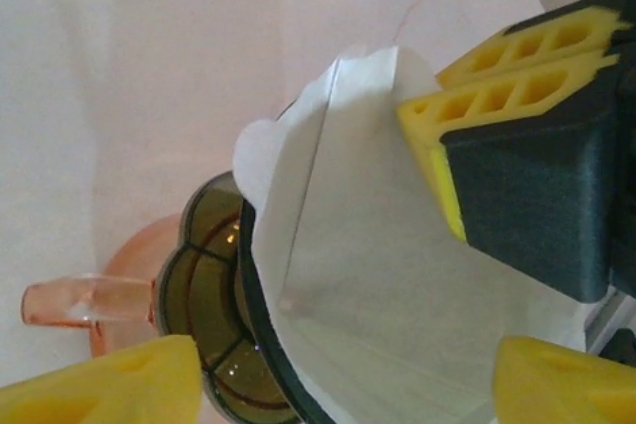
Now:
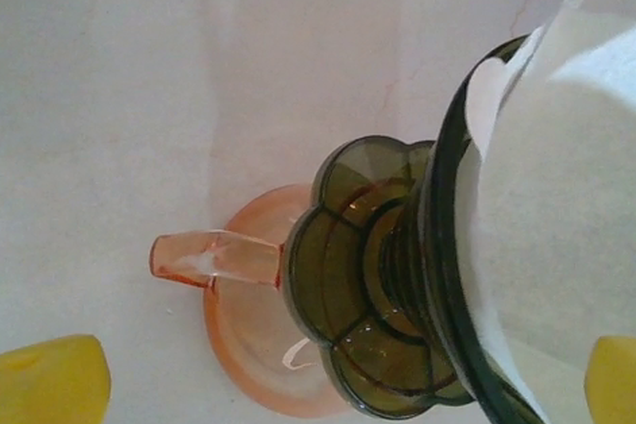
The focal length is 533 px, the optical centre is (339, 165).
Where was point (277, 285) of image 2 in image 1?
[151, 321]
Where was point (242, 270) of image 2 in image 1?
[112, 312]
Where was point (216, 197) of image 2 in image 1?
[100, 234]
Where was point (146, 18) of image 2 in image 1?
[13, 60]
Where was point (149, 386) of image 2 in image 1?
out of view
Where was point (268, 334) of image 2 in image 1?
hidden
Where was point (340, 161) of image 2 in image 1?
[204, 197]
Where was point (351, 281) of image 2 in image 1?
[220, 310]
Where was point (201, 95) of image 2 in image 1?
[78, 133]
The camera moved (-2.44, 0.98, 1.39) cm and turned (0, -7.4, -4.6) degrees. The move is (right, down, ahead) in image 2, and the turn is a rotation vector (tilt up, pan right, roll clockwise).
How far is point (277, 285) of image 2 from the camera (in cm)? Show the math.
In image 1: (151, 321)
Lens distortion: small
Corrected for the turn = (151, 321) rotated by (0, 7.4, 4.6) degrees = (214, 303)
Shift in x = 214 - 277 = -63 px
Pixels from centre = 214 - 339 = -125 px
Depth = (focal length * move right - pixels from centre * move ahead) / shift = (533 * (-2.44) - (-125) * 1.39) / (-63) = (-1300.52 - (-173.75)) / (-63) = -1126.77 / (-63) = 17.9 cm
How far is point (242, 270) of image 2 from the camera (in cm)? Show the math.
In image 1: (112, 312)
Lens distortion: small
Corrected for the turn = (112, 312) rotated by (0, 7.4, 4.6) degrees = (179, 290)
Shift in x = 179 - 242 = -63 px
Pixels from centre = 179 - 339 = -160 px
Depth = (focal length * move right - pixels from centre * move ahead) / shift = (533 * (-2.44) - (-160) * 1.39) / (-63) = (-1300.52 - (-222.4)) / (-63) = -1078.12 / (-63) = 17.1 cm
